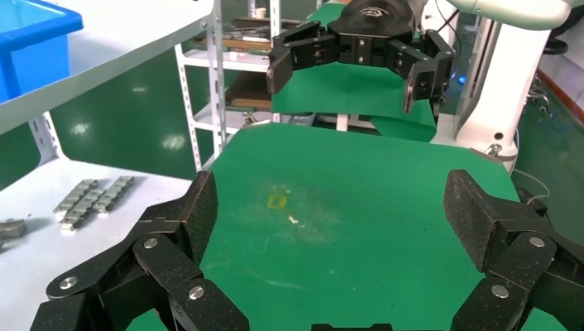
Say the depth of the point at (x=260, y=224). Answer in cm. 64.9 cm
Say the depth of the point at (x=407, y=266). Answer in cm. 58.6 cm
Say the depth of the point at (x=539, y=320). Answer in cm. 51.4 cm
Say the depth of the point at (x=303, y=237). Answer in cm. 63.0 cm
